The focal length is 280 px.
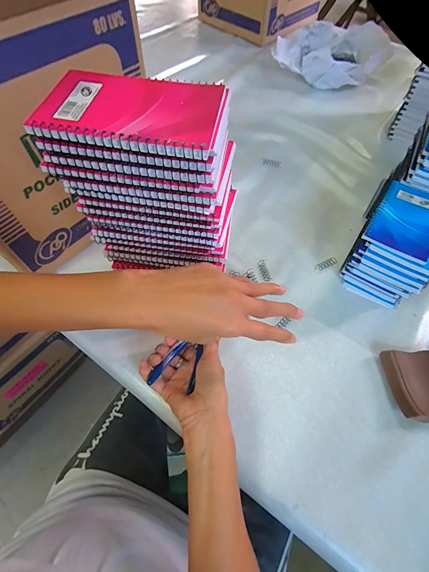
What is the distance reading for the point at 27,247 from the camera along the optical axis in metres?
0.404

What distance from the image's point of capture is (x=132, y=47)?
36.7cm

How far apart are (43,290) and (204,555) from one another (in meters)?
0.276

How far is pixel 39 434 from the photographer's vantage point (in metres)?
1.121

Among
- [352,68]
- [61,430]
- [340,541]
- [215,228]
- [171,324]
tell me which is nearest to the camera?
[171,324]

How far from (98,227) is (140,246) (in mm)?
45

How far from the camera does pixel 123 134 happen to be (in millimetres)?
191

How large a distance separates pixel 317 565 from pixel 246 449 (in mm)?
957

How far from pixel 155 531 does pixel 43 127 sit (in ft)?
1.404

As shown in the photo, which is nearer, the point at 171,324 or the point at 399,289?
the point at 171,324

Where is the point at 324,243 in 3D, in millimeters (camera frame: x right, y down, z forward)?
(198, -77, 510)

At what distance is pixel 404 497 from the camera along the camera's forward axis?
1.052 feet

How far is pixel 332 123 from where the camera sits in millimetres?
701

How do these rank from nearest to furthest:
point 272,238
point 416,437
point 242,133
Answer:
point 416,437, point 272,238, point 242,133

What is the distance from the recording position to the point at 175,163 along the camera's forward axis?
7.92 inches

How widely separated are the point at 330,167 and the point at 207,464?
0.606 m

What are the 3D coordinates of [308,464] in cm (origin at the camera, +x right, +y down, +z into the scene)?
(11.0, 21.0, 33.4)

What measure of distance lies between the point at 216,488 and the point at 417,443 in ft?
0.840

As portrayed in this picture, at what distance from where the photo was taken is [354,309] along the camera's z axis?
1.460ft

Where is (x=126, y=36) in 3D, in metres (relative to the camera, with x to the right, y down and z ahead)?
(-0.110, -0.311, 0.354)

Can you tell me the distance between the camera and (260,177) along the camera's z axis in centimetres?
59.8

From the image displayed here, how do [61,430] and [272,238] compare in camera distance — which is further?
[61,430]

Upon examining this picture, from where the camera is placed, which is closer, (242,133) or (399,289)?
(399,289)
